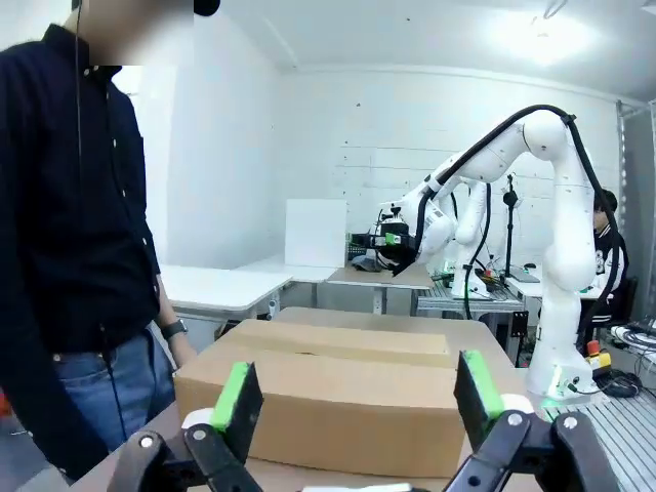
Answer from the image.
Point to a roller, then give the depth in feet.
I can't tell, because I don't see any roller.
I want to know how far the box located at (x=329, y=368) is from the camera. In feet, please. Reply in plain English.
From the lens, the box located at (x=329, y=368) is about 1.5 feet away.
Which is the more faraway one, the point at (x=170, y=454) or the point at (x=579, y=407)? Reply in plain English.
Given the point at (x=170, y=454) and the point at (x=579, y=407), the farther one from the lens is the point at (x=579, y=407).
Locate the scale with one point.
I can't tell, because I don't see any scale.
